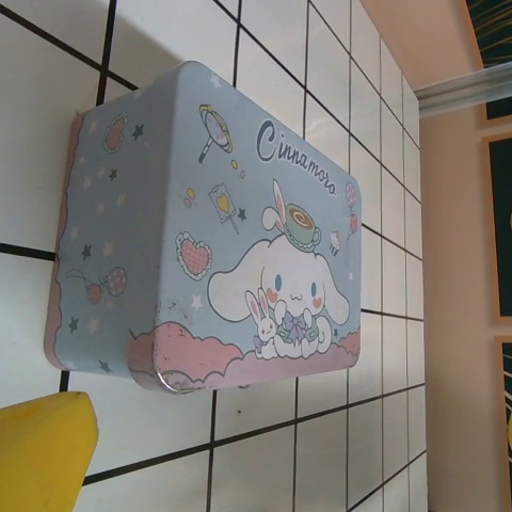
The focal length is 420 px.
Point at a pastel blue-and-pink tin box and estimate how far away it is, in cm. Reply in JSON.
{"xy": [213, 224], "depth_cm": 16.9}
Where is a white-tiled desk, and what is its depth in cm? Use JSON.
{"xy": [21, 117], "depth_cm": 18.0}
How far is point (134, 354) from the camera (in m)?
0.146
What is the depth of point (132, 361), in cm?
14.6
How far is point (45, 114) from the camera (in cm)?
18.8
